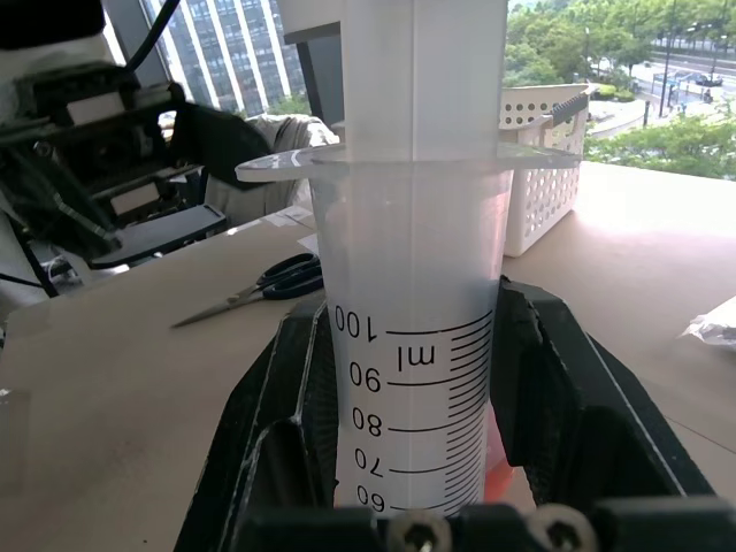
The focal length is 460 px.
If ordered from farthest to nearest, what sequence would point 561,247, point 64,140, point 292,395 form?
point 561,247 → point 64,140 → point 292,395

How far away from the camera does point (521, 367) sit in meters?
0.07

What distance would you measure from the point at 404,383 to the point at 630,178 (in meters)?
0.62

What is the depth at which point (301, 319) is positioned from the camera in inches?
3.18

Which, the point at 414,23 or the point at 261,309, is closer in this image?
the point at 414,23

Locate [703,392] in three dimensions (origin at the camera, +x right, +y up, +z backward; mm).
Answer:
(213, -72, -278)

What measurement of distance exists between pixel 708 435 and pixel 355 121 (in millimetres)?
292

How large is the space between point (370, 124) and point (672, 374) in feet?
1.03

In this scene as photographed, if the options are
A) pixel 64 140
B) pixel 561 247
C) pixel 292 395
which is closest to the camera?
pixel 292 395

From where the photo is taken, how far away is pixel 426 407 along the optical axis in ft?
0.28

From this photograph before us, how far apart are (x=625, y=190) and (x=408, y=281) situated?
581mm

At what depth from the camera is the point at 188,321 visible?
46.4 cm

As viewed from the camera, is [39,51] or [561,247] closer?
[39,51]

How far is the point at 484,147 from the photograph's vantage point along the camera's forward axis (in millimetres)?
74

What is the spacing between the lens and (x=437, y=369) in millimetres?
81

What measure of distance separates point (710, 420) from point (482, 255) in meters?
0.27

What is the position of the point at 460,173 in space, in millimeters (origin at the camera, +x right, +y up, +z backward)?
(16, 16, -71)

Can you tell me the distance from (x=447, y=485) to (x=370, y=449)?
19 millimetres

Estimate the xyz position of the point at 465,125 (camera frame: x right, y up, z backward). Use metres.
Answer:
(0.016, 0.024, -0.071)

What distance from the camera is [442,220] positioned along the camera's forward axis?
0.07 m

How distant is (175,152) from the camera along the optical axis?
0.604 feet

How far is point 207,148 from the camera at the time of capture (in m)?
0.19

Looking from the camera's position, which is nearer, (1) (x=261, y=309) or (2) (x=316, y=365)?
(2) (x=316, y=365)
